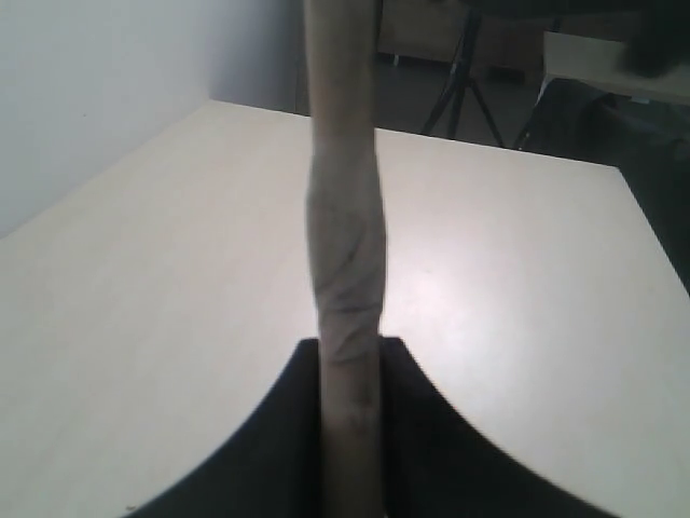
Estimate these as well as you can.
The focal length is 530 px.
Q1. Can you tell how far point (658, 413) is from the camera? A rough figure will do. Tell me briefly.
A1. Close to 17 in.

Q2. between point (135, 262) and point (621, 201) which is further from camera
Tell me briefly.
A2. Point (621, 201) is further.

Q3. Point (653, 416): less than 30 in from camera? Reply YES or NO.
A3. YES

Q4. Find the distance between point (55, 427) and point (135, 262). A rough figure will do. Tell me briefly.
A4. Somewhere around 8 in.

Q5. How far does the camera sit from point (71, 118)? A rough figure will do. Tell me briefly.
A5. Roughly 24 in.

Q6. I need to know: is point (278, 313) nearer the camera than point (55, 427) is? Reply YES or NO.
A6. NO

